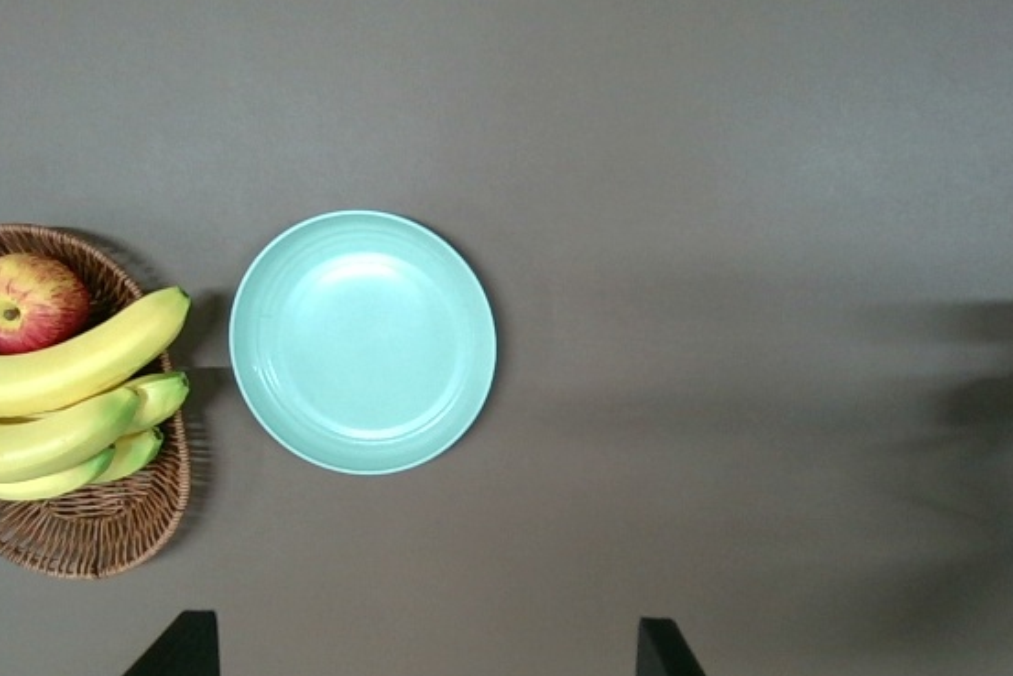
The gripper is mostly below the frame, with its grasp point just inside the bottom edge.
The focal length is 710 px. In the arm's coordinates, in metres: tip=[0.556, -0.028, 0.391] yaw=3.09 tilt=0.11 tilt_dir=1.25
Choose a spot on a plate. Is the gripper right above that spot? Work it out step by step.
Plate: pixel (361, 321)
Spot straight below the gripper: (476, 374)
Offset right in the picture ≈ -0.087 m
Offset up in the picture ≈ 0.040 m
Picture right, in the arm's axes = (cos(yaw), sin(yaw)) = (cos(3.09), sin(3.09)) = (-0.999, 0.052)
Picture up, in the arm's axes = (-sin(yaw), cos(yaw)) = (-0.052, -0.999)
Move = offset right × picture right + offset up × picture up = -0.087 × (-0.999, 0.052) + 0.040 × (-0.052, -0.999) = (0.085, -0.044) m
New position = tip + move = (0.556, -0.028) + (0.085, -0.044) = (0.641, -0.072) m
Distance to move = √(0.085² + (-0.044)²) = 0.096 m
Lined up (within 0.02 m)? 0.096 ≥ 0.02, so no
